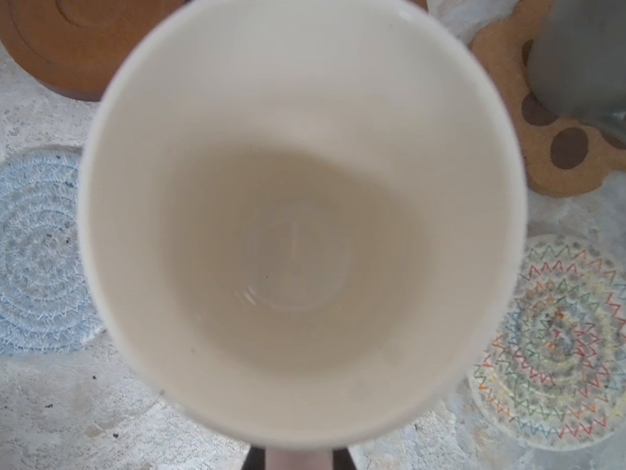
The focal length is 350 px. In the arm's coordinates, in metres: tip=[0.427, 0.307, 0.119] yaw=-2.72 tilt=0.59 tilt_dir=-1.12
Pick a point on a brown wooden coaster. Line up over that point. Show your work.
Brown wooden coaster: at (571, 155)
Going straight down, the gripper lands at: (284, 459)
Offset right in the picture ≈ 0.159 m
Offset up in the picture ≈ 0.115 m
Picture right, in the arm's axes = (cos(yaw), sin(yaw)) = (cos(-2.72), sin(-2.72)) = (-0.912, -0.409)
Picture up, in the arm's axes = (-sin(yaw), cos(yaw)) = (0.409, -0.912)
Move = offset right × picture right + offset up × picture up = 0.159 × (-0.912, -0.409) + 0.115 × (0.409, -0.912) = (-0.098, -0.170) m
New position = tip + move = (0.427, 0.307) + (-0.098, -0.170) = (0.329, 0.137) m
Length of the move = √((-0.098)² + (-0.170)²) = 0.196 m
Lined up before the move (within 0.02 m)? 0.196 ≥ 0.02, so no
